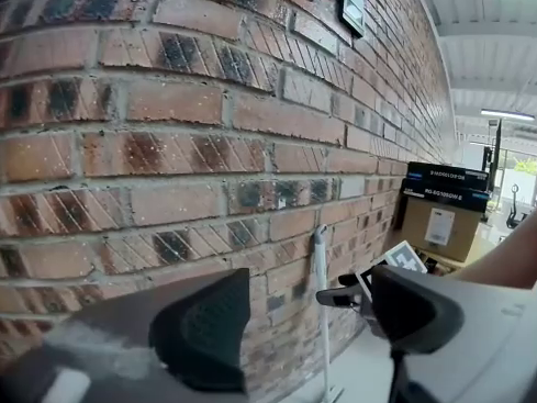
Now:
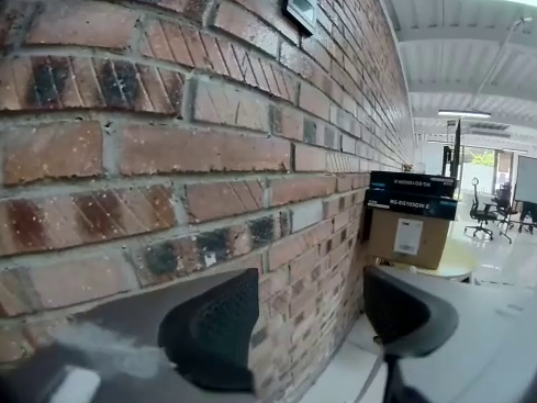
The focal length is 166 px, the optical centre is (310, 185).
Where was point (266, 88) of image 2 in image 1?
[329, 79]
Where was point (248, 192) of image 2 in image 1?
[313, 157]
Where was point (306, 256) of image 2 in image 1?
[347, 224]
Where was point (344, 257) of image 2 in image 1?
[377, 238]
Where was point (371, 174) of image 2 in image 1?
[409, 164]
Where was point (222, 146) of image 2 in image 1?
[299, 119]
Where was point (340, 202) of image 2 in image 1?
[379, 184]
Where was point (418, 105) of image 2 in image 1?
[461, 103]
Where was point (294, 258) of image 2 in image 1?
[338, 222]
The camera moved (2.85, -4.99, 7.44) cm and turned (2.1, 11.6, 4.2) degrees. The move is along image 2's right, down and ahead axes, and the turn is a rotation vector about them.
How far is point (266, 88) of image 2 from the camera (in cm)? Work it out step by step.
Match in image 1: (329, 79)
Lens distortion: too large to triangulate
Depth ≈ 22.5 cm
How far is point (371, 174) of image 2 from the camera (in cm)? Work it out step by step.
Match in image 1: (409, 164)
Lens distortion: too large to triangulate
Depth ≈ 74.3 cm
